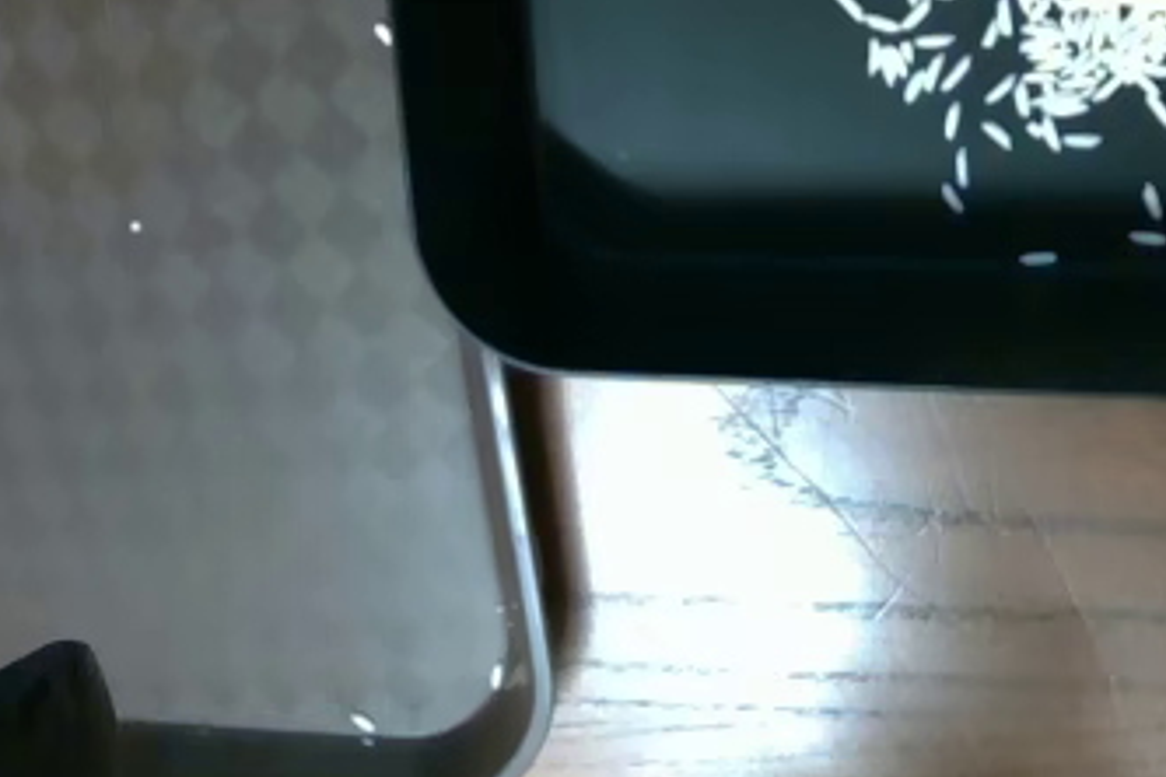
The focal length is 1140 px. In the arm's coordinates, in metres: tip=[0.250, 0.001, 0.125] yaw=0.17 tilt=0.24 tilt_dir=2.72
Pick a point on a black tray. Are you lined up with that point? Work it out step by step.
Black tray: pixel (681, 218)
Spot straight below the gripper: (786, 326)
Error right in the picture: about -0.024 m
Error up in the picture: about 0.015 m
Picture right, in the arm's axes = (cos(yaw), sin(yaw)) = (cos(0.17), sin(0.17)) = (0.986, 0.169)
Picture up, in the arm's axes = (-sin(yaw), cos(yaw)) = (-0.169, 0.986)
Move = error right * picture right + error up * picture up = -0.024 * (0.986, 0.169) + 0.015 * (-0.169, 0.986) = (-0.026, 0.011) m
Target = tip + move = (0.250, 0.001) + (-0.026, 0.011) = (0.224, 0.012) m
Length of the move = sqrt((-0.026)^2 + 0.011^2) = 0.028 m
Lined up (within 0.02 m)? 0.028 >= 0.02, so no
